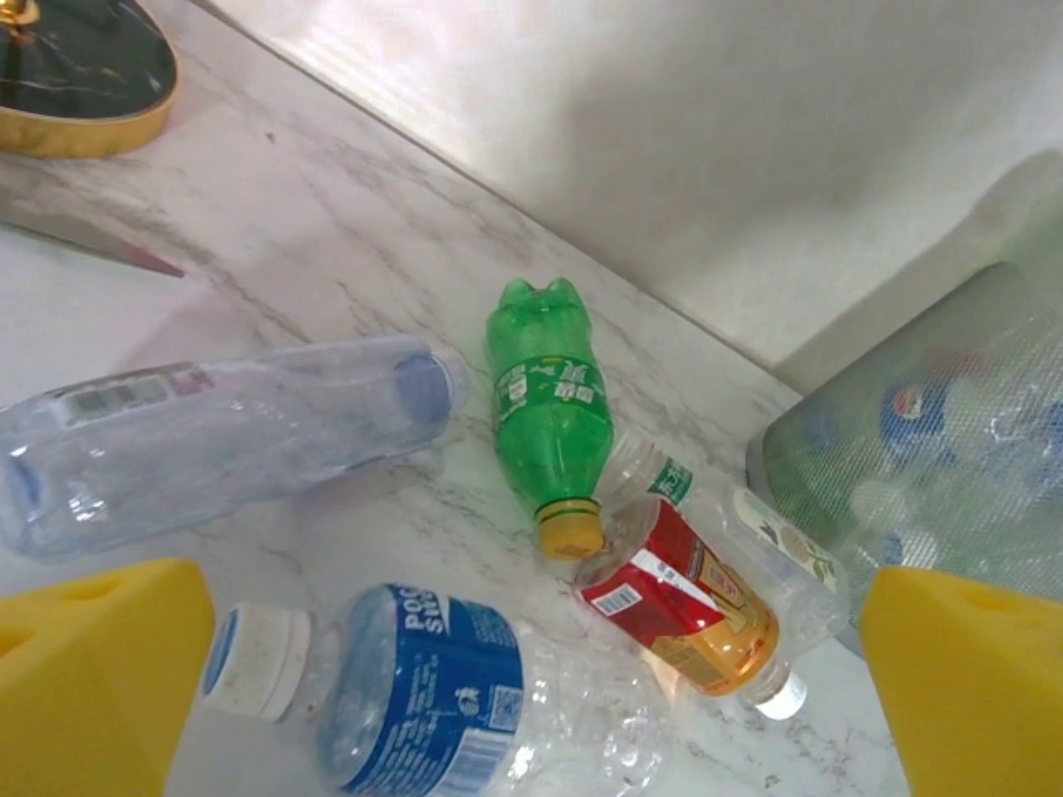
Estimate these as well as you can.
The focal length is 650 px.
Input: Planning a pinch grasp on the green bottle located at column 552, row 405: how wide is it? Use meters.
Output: 0.057 meters
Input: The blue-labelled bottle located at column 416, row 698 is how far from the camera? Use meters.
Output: 0.185 meters
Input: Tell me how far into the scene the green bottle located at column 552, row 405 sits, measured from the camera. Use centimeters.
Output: 32.2 centimeters
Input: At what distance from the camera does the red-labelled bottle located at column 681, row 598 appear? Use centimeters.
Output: 30.2 centimeters
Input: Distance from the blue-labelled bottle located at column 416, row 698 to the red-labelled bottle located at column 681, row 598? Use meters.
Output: 0.157 meters
